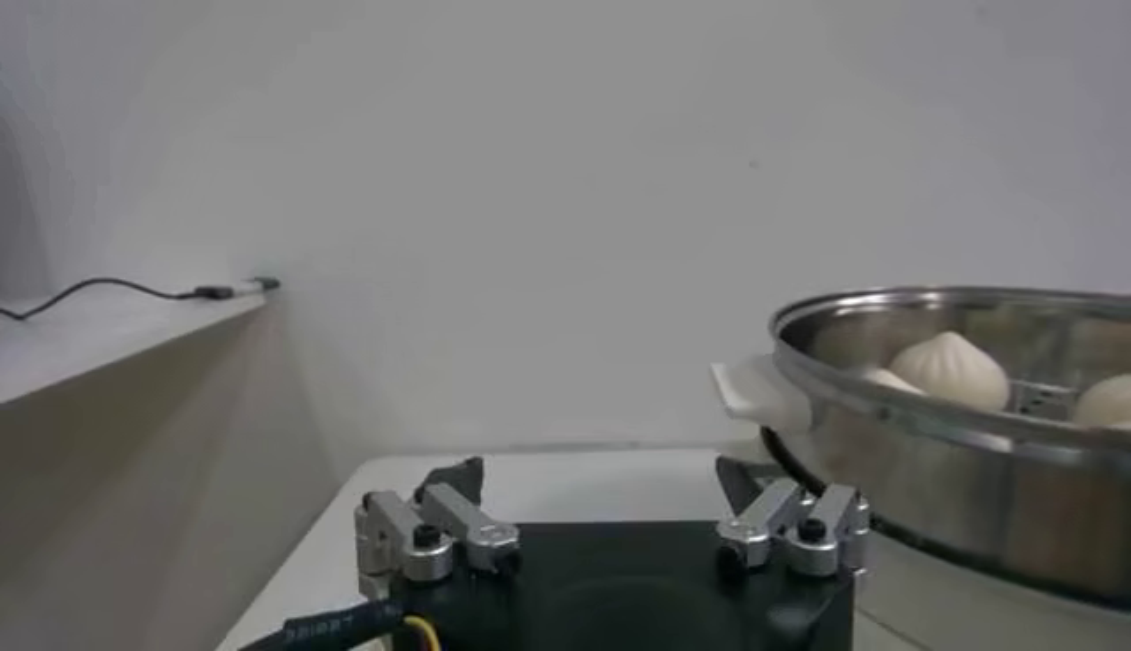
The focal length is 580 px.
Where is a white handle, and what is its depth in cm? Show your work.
Location: (764, 398)
Endpoints: (725, 404), (799, 390)
Size in pixels = √((799 - 725)² + (404 - 390)²) = 75 px
Actual size ≈ 4.1 cm
Distance = focal length × actual size / size in pixels = 580 × 4.1 / 75 = 31.7 cm
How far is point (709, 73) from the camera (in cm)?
59.2
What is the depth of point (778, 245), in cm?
63.6
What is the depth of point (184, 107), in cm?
63.2
